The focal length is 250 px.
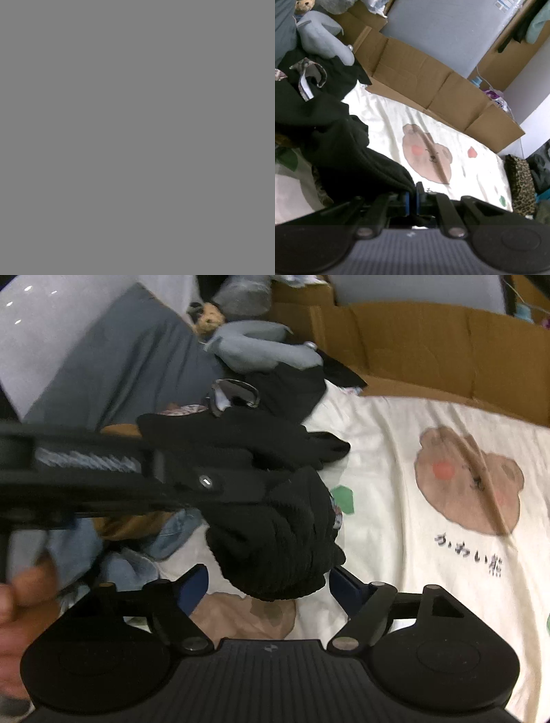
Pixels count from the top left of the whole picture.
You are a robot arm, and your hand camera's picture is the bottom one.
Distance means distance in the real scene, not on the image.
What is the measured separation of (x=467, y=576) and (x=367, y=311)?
60.1 centimetres

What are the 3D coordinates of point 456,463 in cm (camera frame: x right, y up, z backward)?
(28.3, 7.3, -31.6)

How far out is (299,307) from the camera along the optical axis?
0.540 m

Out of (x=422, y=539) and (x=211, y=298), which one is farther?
(x=211, y=298)

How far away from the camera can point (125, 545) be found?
43.6 cm

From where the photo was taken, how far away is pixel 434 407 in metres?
0.412

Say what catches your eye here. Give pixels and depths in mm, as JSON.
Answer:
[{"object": "grey neck pillow", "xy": [261, 347], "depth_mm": 489}]

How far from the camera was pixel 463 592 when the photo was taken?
0.218 meters

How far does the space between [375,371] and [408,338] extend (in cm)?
15.7

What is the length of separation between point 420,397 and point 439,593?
1.853 ft

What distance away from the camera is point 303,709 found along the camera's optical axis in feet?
0.123

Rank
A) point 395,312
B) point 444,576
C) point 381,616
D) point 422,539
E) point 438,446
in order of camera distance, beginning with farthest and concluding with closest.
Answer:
1. point 395,312
2. point 438,446
3. point 422,539
4. point 444,576
5. point 381,616

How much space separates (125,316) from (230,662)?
743 mm

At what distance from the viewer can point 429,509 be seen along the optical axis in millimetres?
298

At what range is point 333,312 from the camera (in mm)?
513

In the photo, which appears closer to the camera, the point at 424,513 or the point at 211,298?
the point at 424,513

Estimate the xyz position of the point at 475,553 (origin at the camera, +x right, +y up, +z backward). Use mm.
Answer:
(245, -51, -237)

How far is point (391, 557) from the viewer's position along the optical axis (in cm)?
28.1
